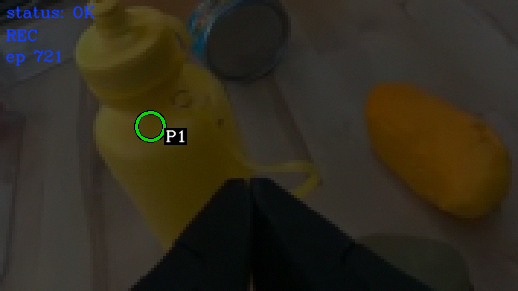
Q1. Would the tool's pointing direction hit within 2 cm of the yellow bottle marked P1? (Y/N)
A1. N

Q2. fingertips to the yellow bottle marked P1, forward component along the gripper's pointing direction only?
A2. ~13.1 cm

